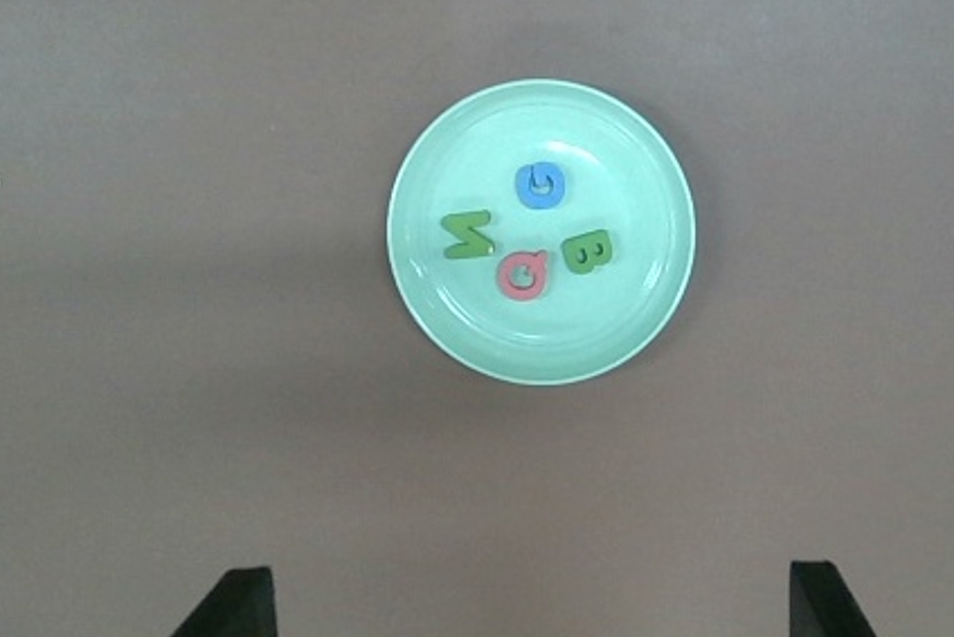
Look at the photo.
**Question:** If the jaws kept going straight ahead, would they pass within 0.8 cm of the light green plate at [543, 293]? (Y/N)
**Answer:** N

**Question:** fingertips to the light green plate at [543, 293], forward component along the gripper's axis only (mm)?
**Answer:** ~429 mm

